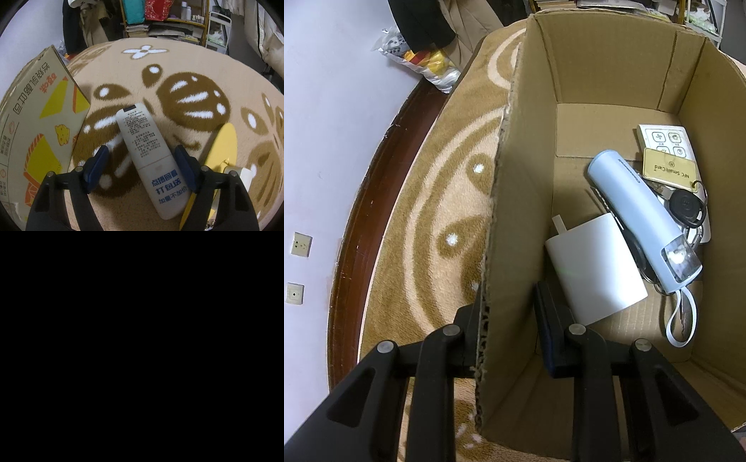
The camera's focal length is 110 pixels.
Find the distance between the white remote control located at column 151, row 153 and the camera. About 10.0 centimeters
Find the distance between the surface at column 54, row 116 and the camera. About 9.0 centimeters
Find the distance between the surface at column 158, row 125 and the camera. About 13.3 centimeters
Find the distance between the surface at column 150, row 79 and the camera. About 16.9 centimeters
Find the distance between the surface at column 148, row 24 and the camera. About 66.7 centimeters
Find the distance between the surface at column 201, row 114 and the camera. About 13.3 centimeters
